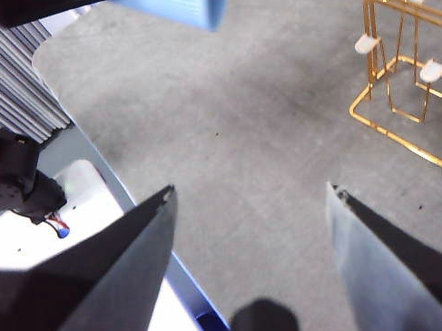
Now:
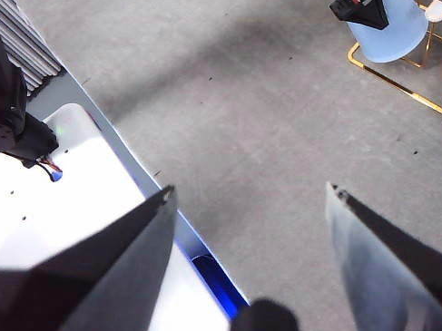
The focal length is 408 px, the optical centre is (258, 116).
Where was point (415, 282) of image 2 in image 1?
on the gripper
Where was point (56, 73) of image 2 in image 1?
[65, 125]
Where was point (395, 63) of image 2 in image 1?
[396, 119]
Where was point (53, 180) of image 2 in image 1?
[60, 236]
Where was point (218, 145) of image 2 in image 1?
[224, 200]
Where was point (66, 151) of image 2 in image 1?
[74, 208]
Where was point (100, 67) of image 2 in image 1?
[110, 124]
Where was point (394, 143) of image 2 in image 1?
[399, 198]
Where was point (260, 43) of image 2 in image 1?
[264, 100]
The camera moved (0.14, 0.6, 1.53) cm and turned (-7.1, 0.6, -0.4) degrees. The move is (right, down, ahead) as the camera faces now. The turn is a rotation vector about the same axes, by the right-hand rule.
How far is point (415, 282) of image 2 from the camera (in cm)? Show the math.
Match in image 1: it moves with the camera, so can't triangulate
Depth ~ 8.0 cm
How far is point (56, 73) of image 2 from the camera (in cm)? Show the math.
Match in image 1: (65, 125)
Lens distortion: small
Corrected for the turn = (65, 125) rotated by (7.1, -0.6, 0.4) degrees = (59, 73)
Shift in x = 59 - 56 = 3 px, too small to triangulate
Depth ~ 176.5 cm
